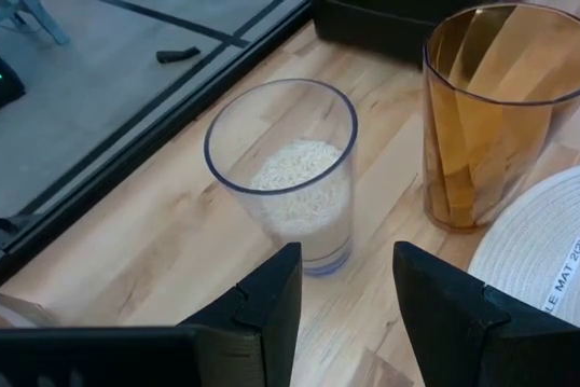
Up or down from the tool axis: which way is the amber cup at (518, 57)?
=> In gripper coordinates, pointing straight at the amber cup at (518, 57) requires the gripper to move up.
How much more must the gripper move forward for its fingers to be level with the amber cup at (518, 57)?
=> The forward offset of the amber cup at (518, 57) from the gripper's fingertips along the gripper's axis is 14.6 centimeters.
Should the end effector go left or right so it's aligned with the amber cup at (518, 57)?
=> To line up with the amber cup at (518, 57), the gripper must shift right.
